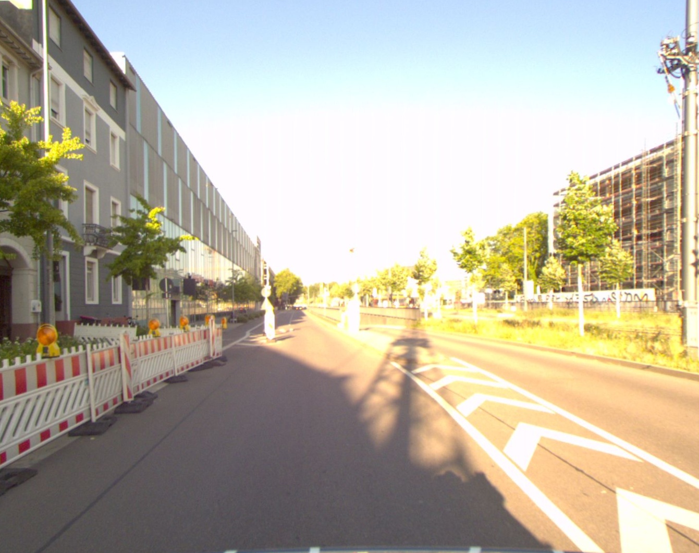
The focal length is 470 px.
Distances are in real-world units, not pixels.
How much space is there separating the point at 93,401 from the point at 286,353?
1056 centimetres

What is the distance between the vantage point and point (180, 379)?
10.4 meters

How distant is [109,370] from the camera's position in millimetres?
6611

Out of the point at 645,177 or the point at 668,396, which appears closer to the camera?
the point at 668,396

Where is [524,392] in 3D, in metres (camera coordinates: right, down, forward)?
(3.09, 2.10, 8.64)

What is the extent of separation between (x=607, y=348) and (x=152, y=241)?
55.8ft

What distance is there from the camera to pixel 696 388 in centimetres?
870

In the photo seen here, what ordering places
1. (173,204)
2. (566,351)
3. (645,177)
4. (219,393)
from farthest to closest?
(645,177) > (173,204) > (566,351) > (219,393)

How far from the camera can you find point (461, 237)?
92.7ft

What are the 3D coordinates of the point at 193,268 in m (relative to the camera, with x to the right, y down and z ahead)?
(-15.90, -0.68, 46.78)

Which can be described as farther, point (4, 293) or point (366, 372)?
point (4, 293)

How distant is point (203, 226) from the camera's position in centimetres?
5286

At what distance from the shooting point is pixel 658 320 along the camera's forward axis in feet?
94.8

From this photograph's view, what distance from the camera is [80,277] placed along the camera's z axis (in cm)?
2172

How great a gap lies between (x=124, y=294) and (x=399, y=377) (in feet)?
72.7

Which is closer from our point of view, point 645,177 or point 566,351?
point 566,351

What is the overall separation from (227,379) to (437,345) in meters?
9.84

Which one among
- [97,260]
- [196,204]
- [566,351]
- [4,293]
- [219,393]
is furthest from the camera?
[196,204]

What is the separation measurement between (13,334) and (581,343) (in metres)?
20.7

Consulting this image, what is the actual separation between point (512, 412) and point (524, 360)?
661 cm

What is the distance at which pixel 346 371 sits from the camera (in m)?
11.9

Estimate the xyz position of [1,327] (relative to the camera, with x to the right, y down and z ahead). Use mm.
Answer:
(-13441, 1963, 17190)

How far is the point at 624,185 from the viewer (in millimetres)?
78714
